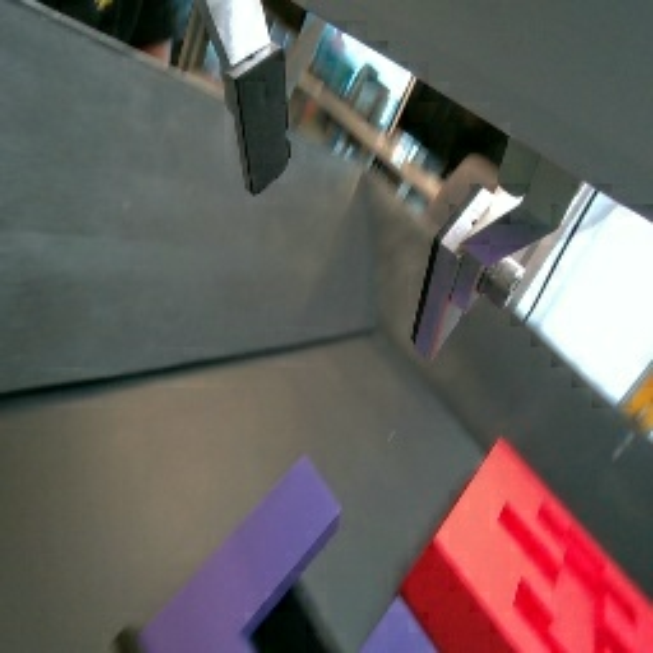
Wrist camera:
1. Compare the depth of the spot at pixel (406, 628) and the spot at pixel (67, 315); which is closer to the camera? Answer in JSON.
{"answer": "spot at pixel (406, 628)"}
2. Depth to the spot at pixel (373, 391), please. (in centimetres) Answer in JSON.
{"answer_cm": 51.5}
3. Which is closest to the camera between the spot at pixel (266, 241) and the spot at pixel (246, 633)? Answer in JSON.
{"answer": "spot at pixel (246, 633)"}
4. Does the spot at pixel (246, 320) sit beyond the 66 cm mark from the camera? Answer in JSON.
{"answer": false}
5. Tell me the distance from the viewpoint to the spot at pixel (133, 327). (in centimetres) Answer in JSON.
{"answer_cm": 31.7}
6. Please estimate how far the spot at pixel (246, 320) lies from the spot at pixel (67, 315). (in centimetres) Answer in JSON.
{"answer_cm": 17.1}
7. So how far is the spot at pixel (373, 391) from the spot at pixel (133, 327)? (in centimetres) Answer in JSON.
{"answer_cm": 30.1}
